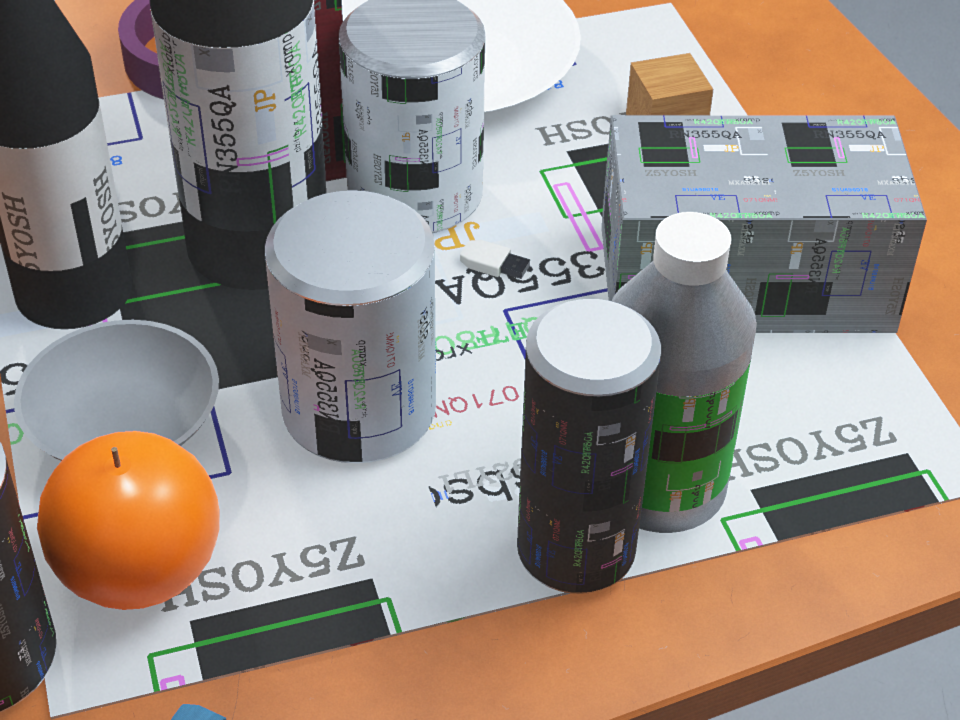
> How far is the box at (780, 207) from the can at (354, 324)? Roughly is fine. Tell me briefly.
Approximately 222 mm.
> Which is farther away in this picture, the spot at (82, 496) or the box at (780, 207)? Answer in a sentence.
That would be the box at (780, 207).
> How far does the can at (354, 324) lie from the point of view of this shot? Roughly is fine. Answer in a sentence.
It's 718 mm away.
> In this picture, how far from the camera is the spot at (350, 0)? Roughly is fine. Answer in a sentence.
The spot at (350, 0) sits about 1020 mm away.
